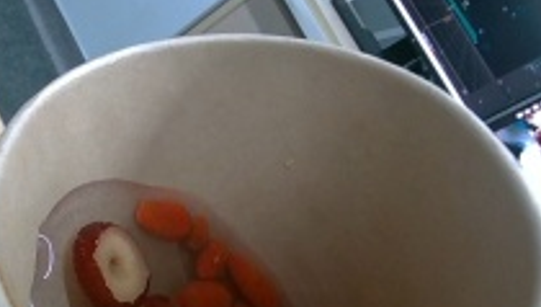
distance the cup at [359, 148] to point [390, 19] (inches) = 83.6
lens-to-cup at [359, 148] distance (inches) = 4.3
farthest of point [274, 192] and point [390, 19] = point [390, 19]
